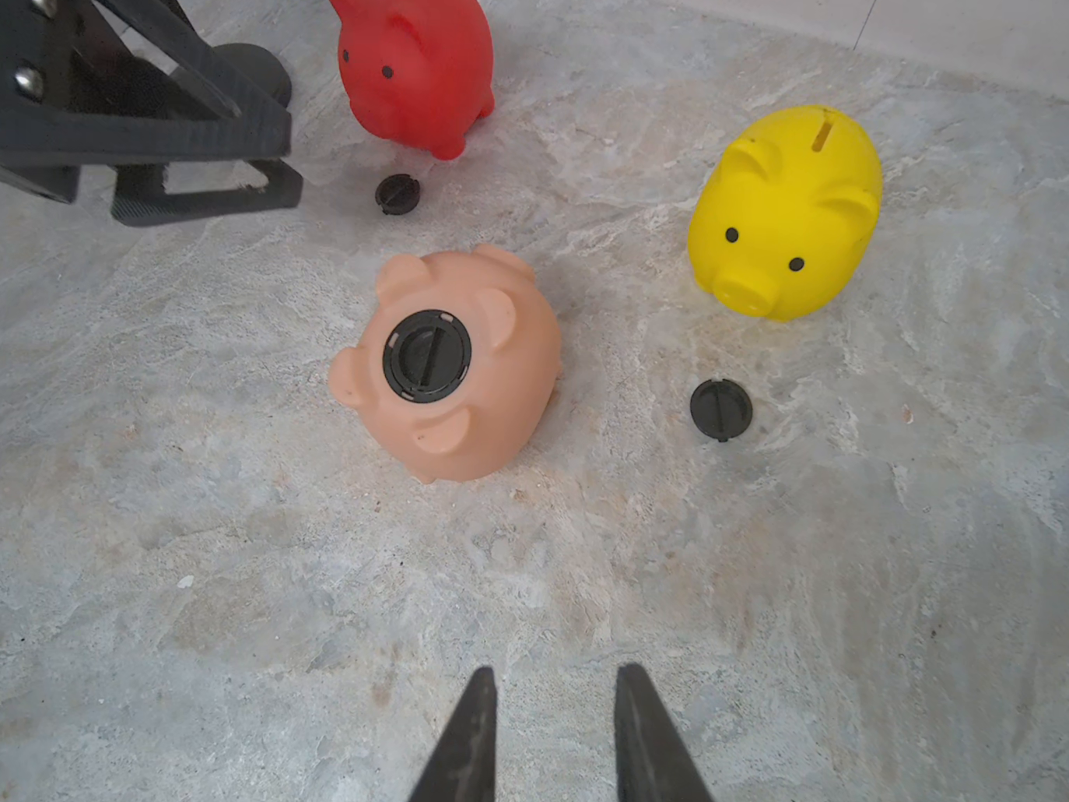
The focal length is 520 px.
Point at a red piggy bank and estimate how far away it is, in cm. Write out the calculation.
Position in the image: (415, 29)
Opposite edges: (342, 77), (492, 49)
Size in pixels = √((492 − 342)² + (77 − 49)²) = 153 px
True size ≈ 11.1 cm
Depth = focal length × true size ÷ size in pixels = 520 × 11.1 ÷ 153 = 37.7 cm
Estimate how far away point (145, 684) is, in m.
0.289
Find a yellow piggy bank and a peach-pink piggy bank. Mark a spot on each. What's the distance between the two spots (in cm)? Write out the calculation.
Yellow piggy bank: pixel (789, 201), depth ≈ 27.1 cm
Peach-pink piggy bank: pixel (446, 379), depth ≈ 24.7 cm
Gap across the image ≈ 19.3 cm
Depth gap = 27.1 − 24.7 = 2.4 cm
Straight-line distance = √(gap across the image² + depth gap²) = √(19.3² + 2.4²) = 19.4 cm
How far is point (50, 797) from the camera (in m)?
0.270
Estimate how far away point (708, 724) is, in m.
0.265
